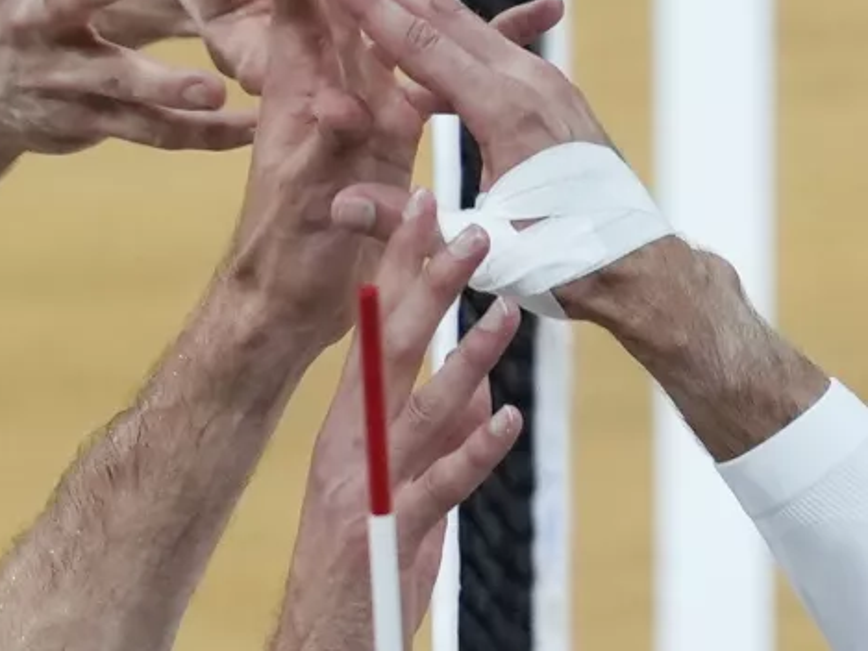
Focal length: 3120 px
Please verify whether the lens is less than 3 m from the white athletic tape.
Yes.

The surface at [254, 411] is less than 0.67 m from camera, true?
No.

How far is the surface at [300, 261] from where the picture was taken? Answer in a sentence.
The range from the camera to the surface at [300, 261] is 1.42 m.

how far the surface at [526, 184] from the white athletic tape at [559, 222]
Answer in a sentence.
In the real scene, the surface at [526, 184] and the white athletic tape at [559, 222] are separated by 0.02 m, point to point.

